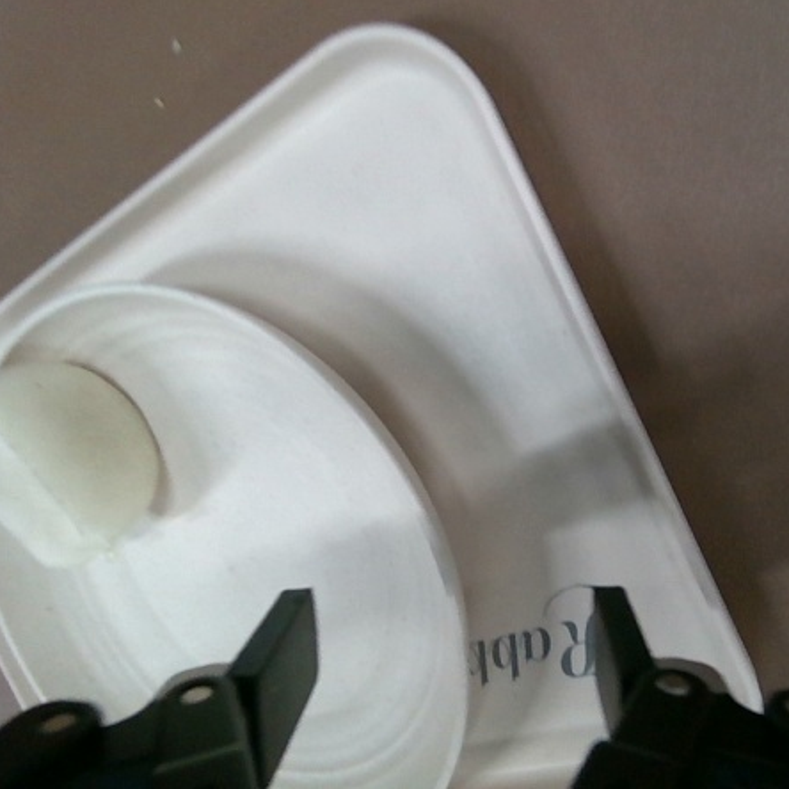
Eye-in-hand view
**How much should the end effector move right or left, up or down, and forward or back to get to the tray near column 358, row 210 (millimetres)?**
Estimate: 28 mm to the left, 99 mm up and 39 mm forward.

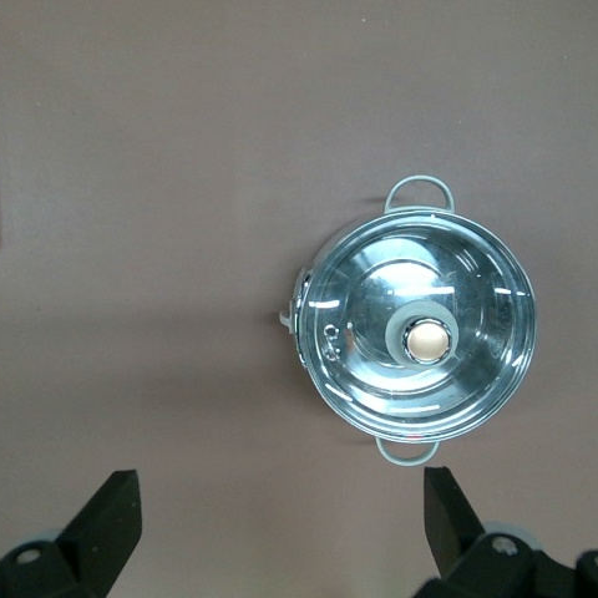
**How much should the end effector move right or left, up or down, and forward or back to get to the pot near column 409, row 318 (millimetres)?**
Estimate: 103 mm to the right, 9 mm up and 296 mm forward.

